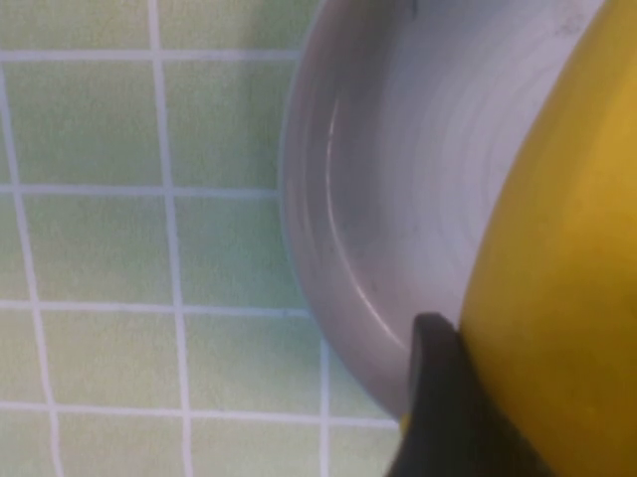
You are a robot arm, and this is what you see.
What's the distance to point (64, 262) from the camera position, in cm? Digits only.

20.2

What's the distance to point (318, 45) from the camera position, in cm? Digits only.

17.3

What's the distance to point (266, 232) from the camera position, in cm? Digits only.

19.3

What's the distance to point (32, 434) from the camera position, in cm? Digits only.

22.3

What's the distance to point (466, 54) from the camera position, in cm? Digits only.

17.1

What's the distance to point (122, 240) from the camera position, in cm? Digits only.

19.8

